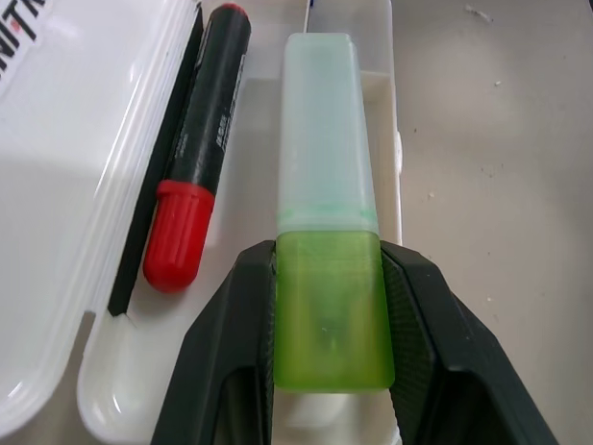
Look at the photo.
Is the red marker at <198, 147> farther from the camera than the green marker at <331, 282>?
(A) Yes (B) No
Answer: (A)
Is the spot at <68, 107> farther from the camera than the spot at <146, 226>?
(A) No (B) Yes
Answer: (A)
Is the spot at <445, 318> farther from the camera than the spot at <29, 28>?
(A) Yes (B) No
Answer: (B)
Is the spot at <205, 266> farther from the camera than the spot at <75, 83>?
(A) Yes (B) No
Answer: (A)
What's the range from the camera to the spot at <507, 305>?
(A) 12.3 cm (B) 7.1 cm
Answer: (A)
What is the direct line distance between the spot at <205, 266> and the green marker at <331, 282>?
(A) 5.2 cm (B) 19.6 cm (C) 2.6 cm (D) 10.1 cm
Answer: (A)
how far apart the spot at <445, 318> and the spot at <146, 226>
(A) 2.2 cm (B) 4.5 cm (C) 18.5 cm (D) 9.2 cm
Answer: (D)
